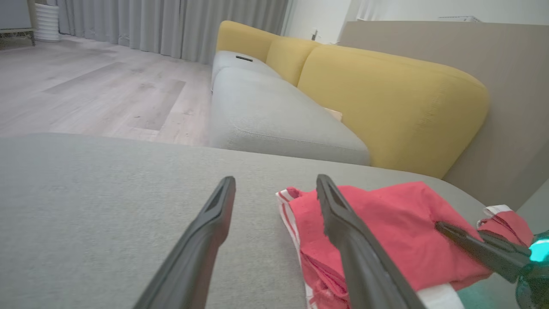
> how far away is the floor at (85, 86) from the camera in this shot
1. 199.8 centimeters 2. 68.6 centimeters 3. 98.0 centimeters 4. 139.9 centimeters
4.
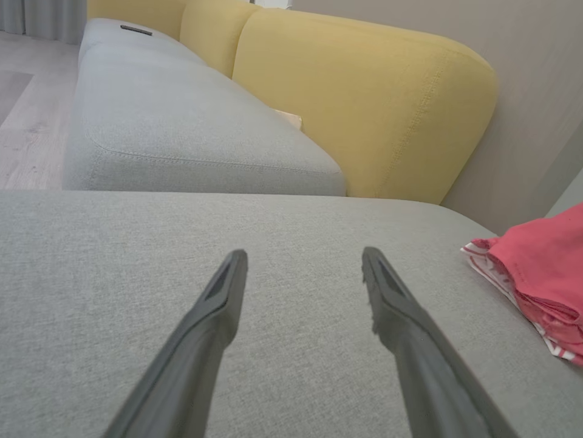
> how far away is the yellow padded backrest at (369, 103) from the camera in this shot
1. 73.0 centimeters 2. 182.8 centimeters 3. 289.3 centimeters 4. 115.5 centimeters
1.
